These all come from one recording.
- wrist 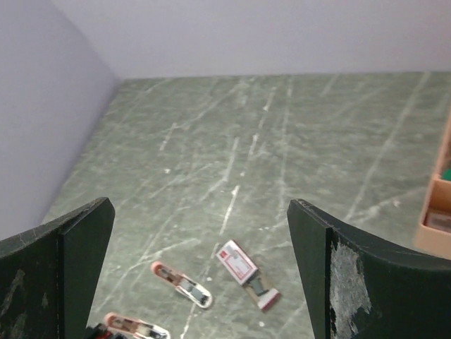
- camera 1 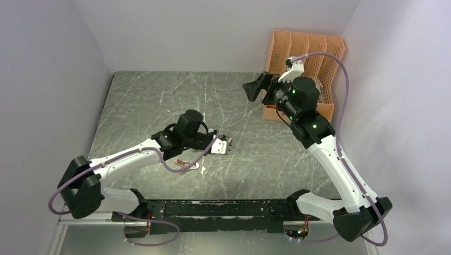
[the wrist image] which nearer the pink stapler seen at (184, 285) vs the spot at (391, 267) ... the spot at (391, 267)
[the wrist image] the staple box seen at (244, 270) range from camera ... 49.0 centimeters
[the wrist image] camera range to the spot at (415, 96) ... 52.9 centimeters
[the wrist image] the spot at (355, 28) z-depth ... 52.2 centimeters
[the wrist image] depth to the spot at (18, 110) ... 70.7 centimeters
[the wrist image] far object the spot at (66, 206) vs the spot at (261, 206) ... the spot at (66, 206)
